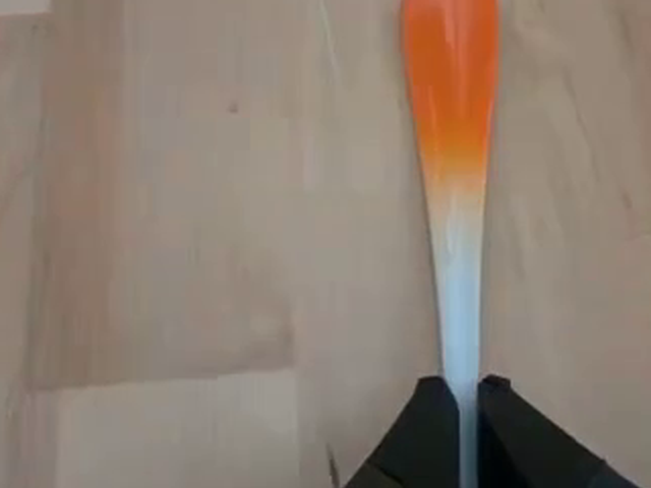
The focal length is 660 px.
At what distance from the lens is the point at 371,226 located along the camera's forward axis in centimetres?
12.4

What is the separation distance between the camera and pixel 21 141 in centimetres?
13.5

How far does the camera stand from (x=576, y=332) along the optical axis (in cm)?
11.4

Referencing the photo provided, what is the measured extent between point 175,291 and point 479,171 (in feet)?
0.197

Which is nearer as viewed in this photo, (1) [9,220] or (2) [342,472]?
(2) [342,472]

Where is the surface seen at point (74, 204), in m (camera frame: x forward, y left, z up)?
(0.129, 0.046, 0.007)

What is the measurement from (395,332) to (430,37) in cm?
6.0

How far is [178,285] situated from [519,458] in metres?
0.070

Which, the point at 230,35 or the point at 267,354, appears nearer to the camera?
the point at 267,354

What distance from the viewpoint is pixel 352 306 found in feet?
0.388

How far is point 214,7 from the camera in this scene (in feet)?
0.475

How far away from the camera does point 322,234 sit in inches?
4.88

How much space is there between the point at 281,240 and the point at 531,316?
4.8cm

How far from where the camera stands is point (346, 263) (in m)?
0.122

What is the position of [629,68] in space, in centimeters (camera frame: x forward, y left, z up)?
(13.4, -6.4, 3.7)

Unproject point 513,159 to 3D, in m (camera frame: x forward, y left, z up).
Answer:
(0.128, -0.037, 0.017)

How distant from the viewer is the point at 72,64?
0.141 m

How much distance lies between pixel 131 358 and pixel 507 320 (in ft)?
0.217

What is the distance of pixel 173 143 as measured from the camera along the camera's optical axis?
0.133 m

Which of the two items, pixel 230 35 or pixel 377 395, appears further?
pixel 230 35

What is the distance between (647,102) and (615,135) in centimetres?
1.1
